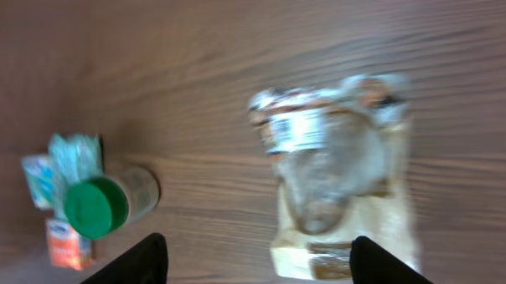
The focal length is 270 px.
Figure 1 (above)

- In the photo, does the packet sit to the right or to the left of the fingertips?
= right
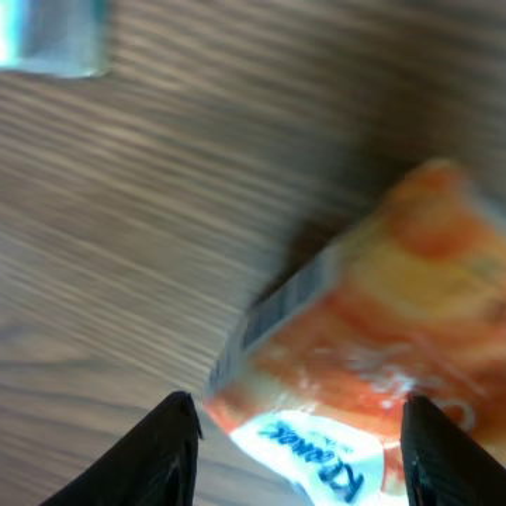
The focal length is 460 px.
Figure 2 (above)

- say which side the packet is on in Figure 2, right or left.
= right
